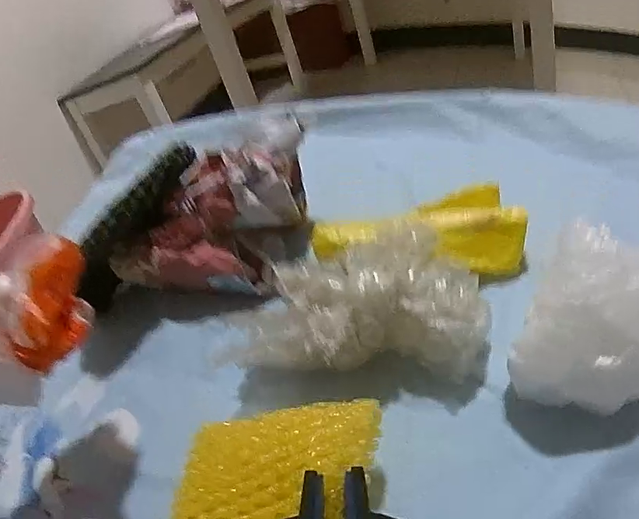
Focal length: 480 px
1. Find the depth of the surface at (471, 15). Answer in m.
I'd estimate 1.73m.
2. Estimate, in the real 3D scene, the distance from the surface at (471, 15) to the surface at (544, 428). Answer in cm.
About 199cm, straight-line.
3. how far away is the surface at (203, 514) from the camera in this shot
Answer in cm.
The surface at (203, 514) sits about 14cm away.
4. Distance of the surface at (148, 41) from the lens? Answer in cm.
Close to 133cm.
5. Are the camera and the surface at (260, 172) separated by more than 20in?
Nope
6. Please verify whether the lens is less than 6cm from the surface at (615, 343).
Nope
